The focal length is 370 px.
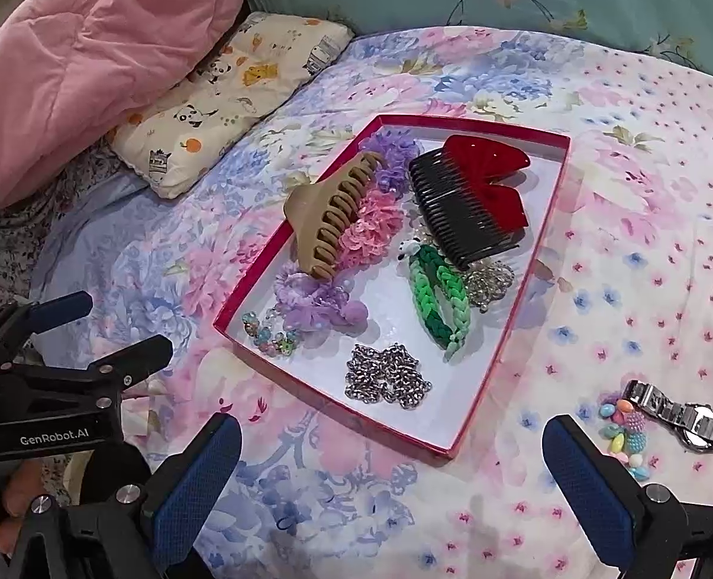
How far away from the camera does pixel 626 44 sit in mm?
303

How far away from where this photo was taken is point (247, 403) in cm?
25.2

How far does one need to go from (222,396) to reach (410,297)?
165 millimetres

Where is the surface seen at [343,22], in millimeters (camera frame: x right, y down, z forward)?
(-37, -504, 551)

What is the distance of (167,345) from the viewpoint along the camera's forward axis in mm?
180

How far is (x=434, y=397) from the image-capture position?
22.2cm

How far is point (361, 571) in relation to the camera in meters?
0.17

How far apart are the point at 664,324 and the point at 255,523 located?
31.8 cm

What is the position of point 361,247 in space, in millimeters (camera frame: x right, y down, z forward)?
(4, -33, 284)

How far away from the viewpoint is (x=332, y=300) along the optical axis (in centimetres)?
27.2

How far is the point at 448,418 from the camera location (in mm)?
211

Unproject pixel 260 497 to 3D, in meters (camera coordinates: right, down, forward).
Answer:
(-0.069, 0.139, 0.212)

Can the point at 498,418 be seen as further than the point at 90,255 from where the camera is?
No

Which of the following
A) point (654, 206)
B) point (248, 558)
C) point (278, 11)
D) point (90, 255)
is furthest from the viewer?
point (278, 11)

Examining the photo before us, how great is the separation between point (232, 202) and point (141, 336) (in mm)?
196

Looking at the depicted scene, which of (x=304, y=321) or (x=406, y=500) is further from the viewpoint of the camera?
(x=304, y=321)

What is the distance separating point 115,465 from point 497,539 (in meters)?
0.29

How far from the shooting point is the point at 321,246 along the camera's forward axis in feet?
0.89

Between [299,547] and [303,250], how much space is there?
21.4 centimetres

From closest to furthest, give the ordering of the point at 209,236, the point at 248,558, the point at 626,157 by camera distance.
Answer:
the point at 248,558 → the point at 626,157 → the point at 209,236

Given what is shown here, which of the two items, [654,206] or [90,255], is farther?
[90,255]

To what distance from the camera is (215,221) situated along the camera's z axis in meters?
0.42

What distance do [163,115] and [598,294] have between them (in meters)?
0.64
